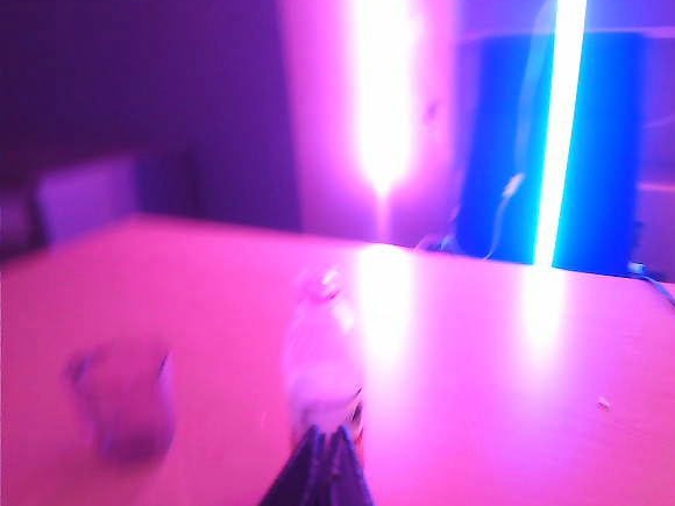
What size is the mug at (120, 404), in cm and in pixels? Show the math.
Physical size ≈ 11.3 cm
Edge pixels: (117, 342), (124, 460)
Apparent size = √((124 - 117)² + (460 - 342)²) = 118 px
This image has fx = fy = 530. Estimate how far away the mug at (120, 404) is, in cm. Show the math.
Depth = focal length · physical size / apparent size = 530 · 11.3 / 118 = 50.8 cm
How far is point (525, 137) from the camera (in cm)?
136.7
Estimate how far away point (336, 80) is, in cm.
171.6
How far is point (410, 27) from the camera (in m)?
1.573
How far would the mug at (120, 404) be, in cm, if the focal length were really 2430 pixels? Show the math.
Depth = focal length · physical size / apparent size = 2430 · 11.3 / 118 = 232.7 cm
